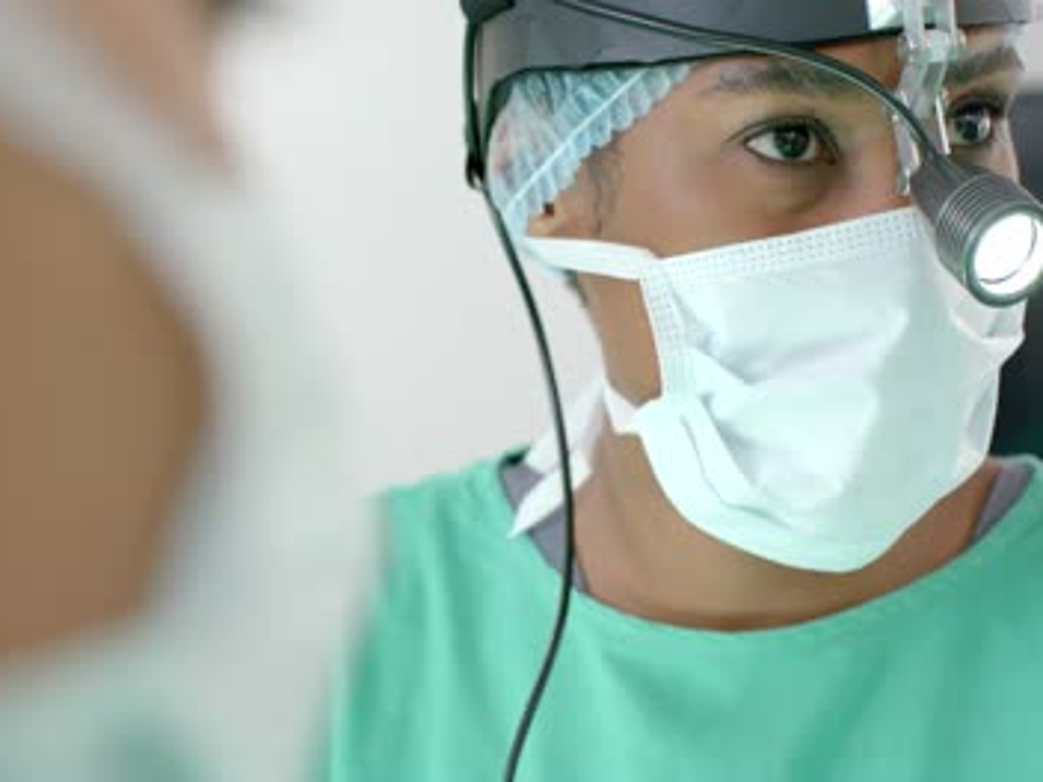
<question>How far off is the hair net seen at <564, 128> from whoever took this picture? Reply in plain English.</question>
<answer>I'd say 71.9 cm.</answer>
